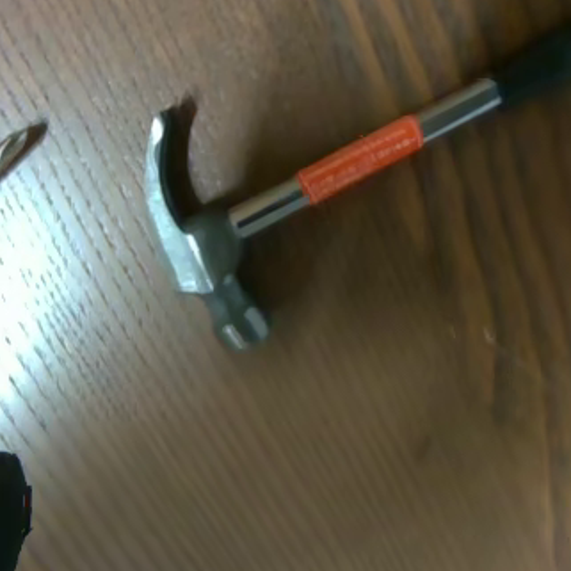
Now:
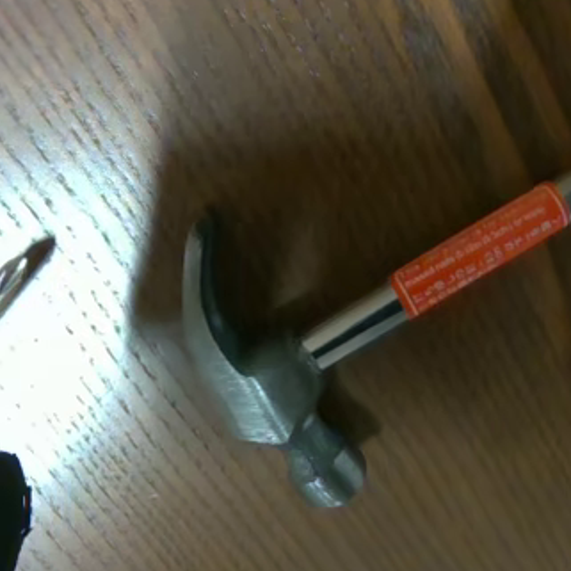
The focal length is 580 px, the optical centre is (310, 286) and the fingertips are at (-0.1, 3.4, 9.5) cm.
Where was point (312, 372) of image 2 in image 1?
[234, 238]
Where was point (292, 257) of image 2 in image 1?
[225, 154]
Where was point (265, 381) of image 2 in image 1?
[199, 240]
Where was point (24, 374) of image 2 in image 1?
[8, 234]
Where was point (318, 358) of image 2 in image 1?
[240, 228]
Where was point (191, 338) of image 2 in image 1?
[145, 209]
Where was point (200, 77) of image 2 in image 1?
[170, 15]
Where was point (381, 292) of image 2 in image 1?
[289, 183]
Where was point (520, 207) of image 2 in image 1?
[390, 128]
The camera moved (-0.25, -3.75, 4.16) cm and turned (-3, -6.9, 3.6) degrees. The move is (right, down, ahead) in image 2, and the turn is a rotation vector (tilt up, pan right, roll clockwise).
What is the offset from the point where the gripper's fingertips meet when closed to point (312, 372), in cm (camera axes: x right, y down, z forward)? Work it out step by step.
Same point in image 1: (234, 238)
Lens distortion: small
With the camera's turn undone = (234, 238) rotated by (3, 6.9, -3.6) degrees = (300, 210)
Parallax in y = 210 - 372 = -162 px
Pixels from centre = 210 - 286 = -76 px
Depth = (focal length * move down - pixels from centre * move ahead) / parallax = (580 * (-3.75) - (-76) * 4.16) / (-162) = (-2175 - (-316.16)) / (-162) = -1858.84 / (-162) = 11.5 cm
Right of the camera = (x - centre x) * depth / focal length = (312 - 310) * 11.5 / 580 = 0.0 cm
Down from the camera = (y - centre y) * depth / focal length = (372 - 286) * 11.5 / 580 = 1.7 cm
From the fingertips = (right, down, depth) - fingertips = (0.0, 1.7, 11.5) - (-0.1, 3.4, 9.5) = (0.1, -1.7, 2.0) cm
Would closing now pinch that exact spot? no
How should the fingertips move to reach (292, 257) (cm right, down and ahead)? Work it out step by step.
Same point in image 1: (225, 154)
Lens distortion: small
With the camera's turn undone = (225, 154) rotated by (3, 6.9, -3.6) degrees = (286, 127)
Parallax in y = 127 - 257 = -130 px
Pixels from centre = 127 - 286 = -159 px
Depth = (focal length * move down - pixels from centre * move ahead) / parallax = (580 * (-3.75) - (-159) * 4.16) / (-130) = (-2175 - (-661.44)) / (-130) = -1513.56 / (-130) = 11.6 cm
Right of the camera = (x - centre x) * depth / focal length = (292 - 310) * 11.6 / 580 = -0.4 cm
Down from the camera = (y - centre y) * depth / focal length = (257 - 286) * 11.6 / 580 = -0.6 cm
From the fingertips = (right, down, depth) - fingertips = (-0.4, -0.6, 11.6) - (-0.1, 3.4, 9.5) = (-0.3, -4.0, 2.1) cm
Would closing now pinch that exact spot? no
